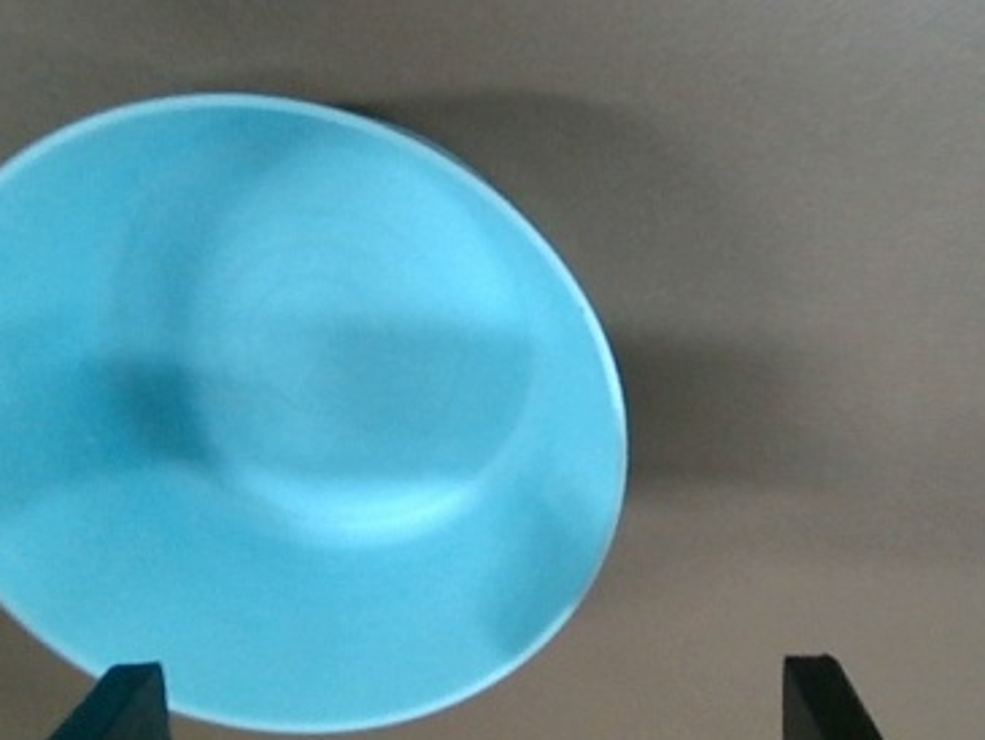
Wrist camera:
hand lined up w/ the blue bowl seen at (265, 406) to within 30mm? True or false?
False.

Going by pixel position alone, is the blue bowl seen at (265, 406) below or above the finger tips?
Above.

